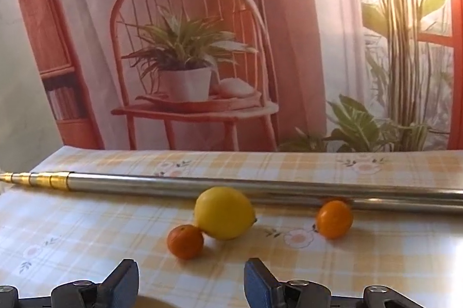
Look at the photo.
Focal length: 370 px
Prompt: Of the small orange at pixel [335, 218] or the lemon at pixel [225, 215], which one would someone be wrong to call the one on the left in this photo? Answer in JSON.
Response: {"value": "the small orange"}

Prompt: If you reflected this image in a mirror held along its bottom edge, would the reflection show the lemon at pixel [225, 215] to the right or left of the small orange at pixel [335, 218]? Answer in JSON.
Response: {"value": "left"}

